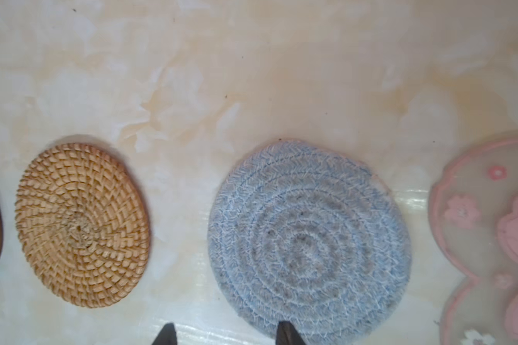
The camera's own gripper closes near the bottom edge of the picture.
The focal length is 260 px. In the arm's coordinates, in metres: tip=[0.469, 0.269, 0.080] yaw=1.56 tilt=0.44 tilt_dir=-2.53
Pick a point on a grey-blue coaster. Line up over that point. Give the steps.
Grey-blue coaster: pixel (308, 244)
Where the gripper would land: (250, 268)
Error right in the picture ≈ 0.033 m
Error up in the picture ≈ 0.016 m
Picture right, in the arm's axes = (cos(yaw), sin(yaw)) = (cos(1.56), sin(1.56)) = (0.011, 1.000)
Picture up, in the arm's axes = (-sin(yaw), cos(yaw)) = (-1.000, 0.011)
Move = error right × picture right + error up × picture up = 0.033 × (0.011, 1.000) + 0.016 × (-1.000, 0.011) = (-0.016, 0.033) m
Goal = tip + move = (0.469, 0.269) + (-0.016, 0.033) = (0.453, 0.302) m
Length of the move = √((-0.016)² + 0.033²) = 0.037 m
Already lined up (within 0.02 m)? 0.037 ≥ 0.02, so no
